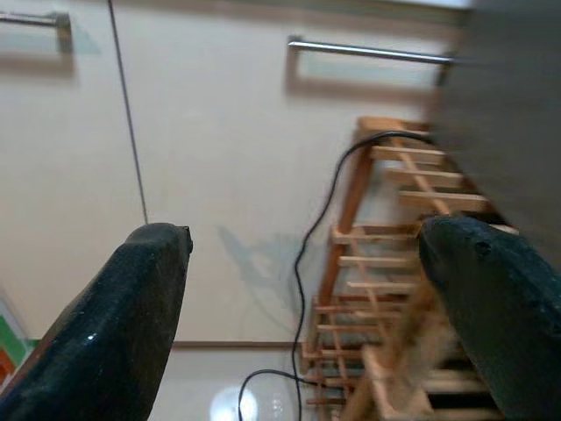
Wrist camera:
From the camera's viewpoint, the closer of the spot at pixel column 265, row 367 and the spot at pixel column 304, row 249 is the spot at pixel column 304, row 249.
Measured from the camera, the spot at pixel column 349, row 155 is 0.480 m away.
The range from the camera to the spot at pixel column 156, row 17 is 0.386 m.
